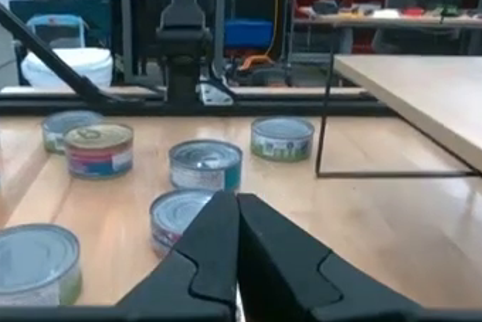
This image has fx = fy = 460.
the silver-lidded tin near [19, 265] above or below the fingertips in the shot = below
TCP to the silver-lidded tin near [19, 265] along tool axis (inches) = 7
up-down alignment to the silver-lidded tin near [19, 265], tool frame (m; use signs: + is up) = -0.15
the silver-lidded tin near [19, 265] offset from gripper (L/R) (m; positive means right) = -0.14
